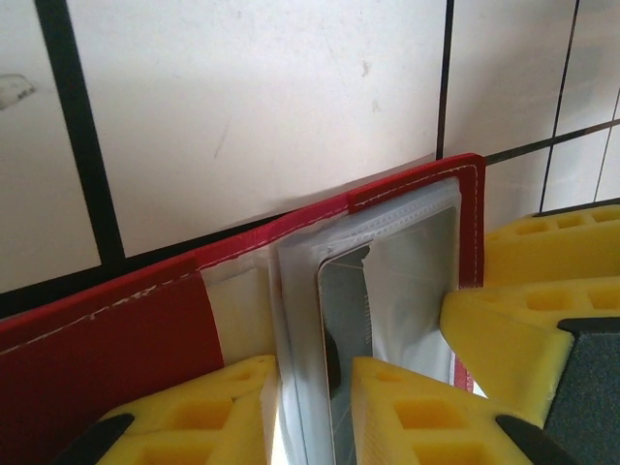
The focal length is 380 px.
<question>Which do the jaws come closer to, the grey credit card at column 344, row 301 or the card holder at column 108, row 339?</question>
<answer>The grey credit card</answer>
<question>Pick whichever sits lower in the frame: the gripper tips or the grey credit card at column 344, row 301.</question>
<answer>The gripper tips</answer>
